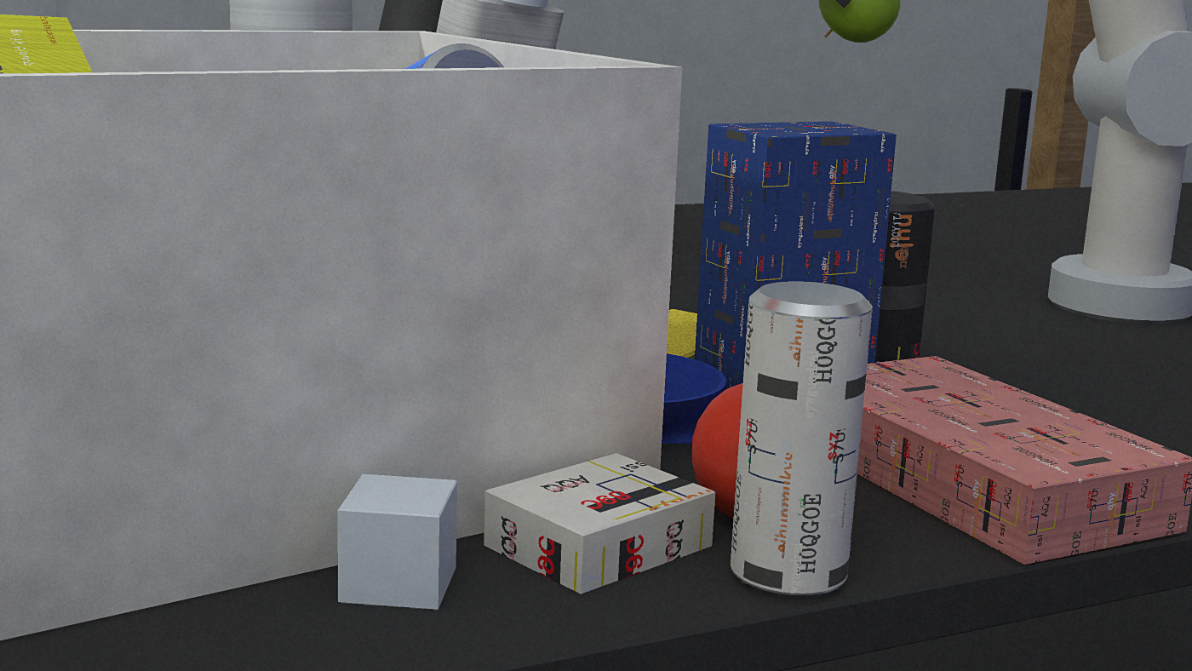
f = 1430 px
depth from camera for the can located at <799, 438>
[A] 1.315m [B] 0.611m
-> [B] 0.611m
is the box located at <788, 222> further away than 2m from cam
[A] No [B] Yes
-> [A] No
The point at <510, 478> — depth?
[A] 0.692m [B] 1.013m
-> [A] 0.692m
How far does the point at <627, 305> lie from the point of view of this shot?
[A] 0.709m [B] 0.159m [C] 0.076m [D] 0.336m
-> [A] 0.709m
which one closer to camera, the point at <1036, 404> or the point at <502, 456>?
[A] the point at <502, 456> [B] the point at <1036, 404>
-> [A] the point at <502, 456>
